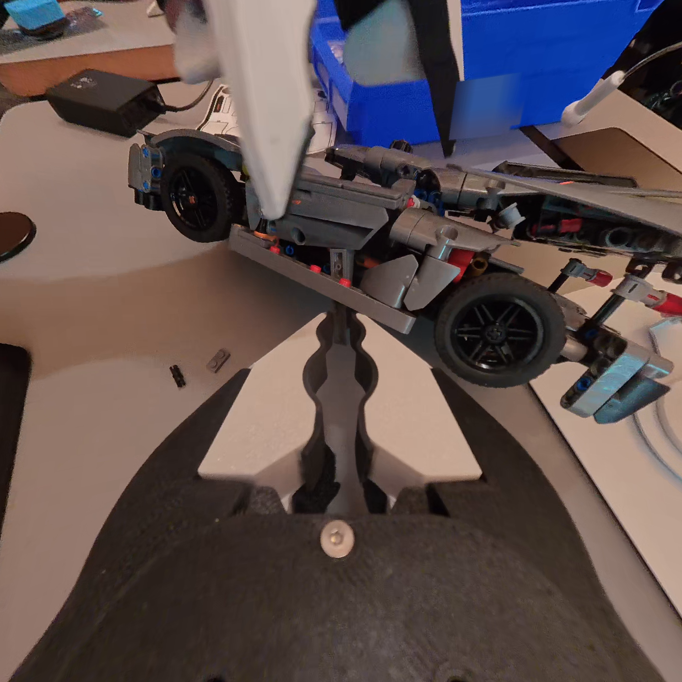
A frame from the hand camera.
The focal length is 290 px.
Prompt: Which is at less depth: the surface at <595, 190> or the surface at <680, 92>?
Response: The surface at <595, 190>

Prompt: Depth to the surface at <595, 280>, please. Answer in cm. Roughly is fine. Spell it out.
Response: Thirteen centimetres

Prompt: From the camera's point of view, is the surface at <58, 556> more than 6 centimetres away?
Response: Yes

